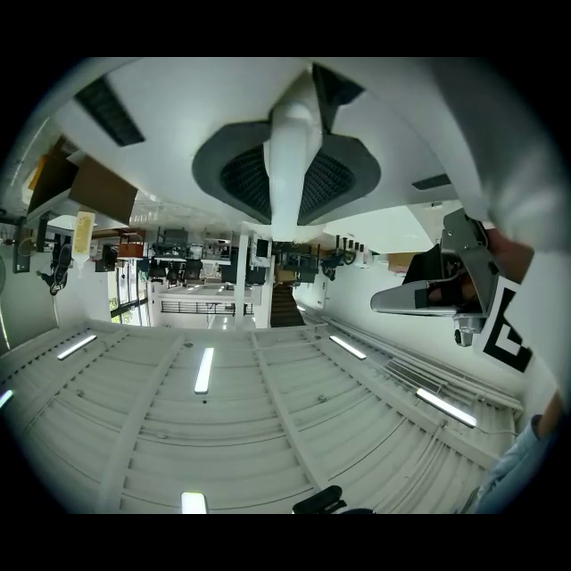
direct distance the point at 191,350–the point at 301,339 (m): 3.1
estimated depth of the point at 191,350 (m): 2.8
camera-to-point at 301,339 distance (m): 4.1
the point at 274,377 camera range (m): 2.4
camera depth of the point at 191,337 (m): 3.2
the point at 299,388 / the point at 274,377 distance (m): 0.5
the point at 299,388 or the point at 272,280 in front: point at 299,388
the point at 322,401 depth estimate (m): 1.8
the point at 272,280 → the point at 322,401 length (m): 3.4
